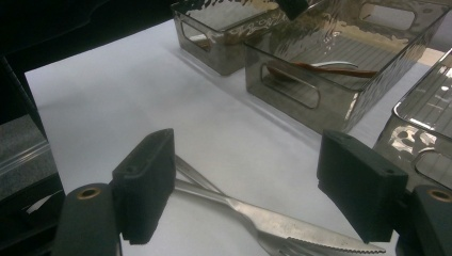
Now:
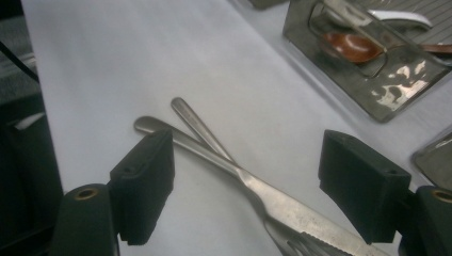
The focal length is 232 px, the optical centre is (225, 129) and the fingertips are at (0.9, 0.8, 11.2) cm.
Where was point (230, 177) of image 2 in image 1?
[222, 206]
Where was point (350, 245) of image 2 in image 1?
[327, 239]
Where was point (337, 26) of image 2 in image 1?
[283, 78]
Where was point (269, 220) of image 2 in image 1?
[260, 236]
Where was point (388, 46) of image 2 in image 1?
[317, 85]
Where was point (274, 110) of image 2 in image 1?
[250, 148]
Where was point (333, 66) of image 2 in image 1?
[288, 107]
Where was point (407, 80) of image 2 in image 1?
[338, 105]
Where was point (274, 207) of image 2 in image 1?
[261, 222]
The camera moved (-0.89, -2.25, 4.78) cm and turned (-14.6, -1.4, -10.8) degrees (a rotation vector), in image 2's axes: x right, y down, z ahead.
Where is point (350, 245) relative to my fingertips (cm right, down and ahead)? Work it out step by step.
Match in image 1: (327, 239)
Lens distortion: small
With the camera's turn undone = (327, 239) rotated by (14.6, 1.4, 10.8) degrees = (309, 190)
Shift in y = 190 - 245 = -55 px
Pixels from centre = 190 - 129 = 61 px
Depth = (focal length * move down - pixels from centre * move ahead) / shift = (232 * (-2.25) - 61 * 4.78) / (-55) = (-522 - 291.58) / (-55) = -813.58 / (-55) = 14.8 cm
Right of the camera ~ 8.1 cm
Down from the camera ~ 7.5 cm
From the fingertips = (right, down, depth) - fingertips = (8.1, 7.5, 14.8) - (0.9, 0.8, 11.2) = (7.2, 6.7, 3.6) cm
Between the fingers? no
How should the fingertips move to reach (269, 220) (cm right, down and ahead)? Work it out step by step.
Match in image 1: (260, 236)
Lens distortion: small
With the camera's turn undone = (260, 236) rotated by (14.6, 1.4, 10.8) degrees = (249, 176)
Shift in y = 176 - 220 = -44 px
Pixels from centre = 176 - 129 = 47 px
Depth = (focal length * move down - pixels from centre * move ahead) / shift = (232 * (-2.25) - 47 * 4.78) / (-44) = (-522 - 224.66) / (-44) = -746.66 / (-44) = 17.0 cm
Right of the camera = (x - centre x) * depth / focal length = (269 - 225) * 17.0 / 232 = 3.2 cm
Down from the camera = (y - centre y) * depth / focal length = (220 - 129) * 17.0 / 232 = 6.7 cm
From the fingertips = (right, down, depth) - fingertips = (3.2, 6.7, 17.0) - (0.9, 0.8, 11.2) = (2.3, 5.9, 5.8) cm
Between the fingers? no
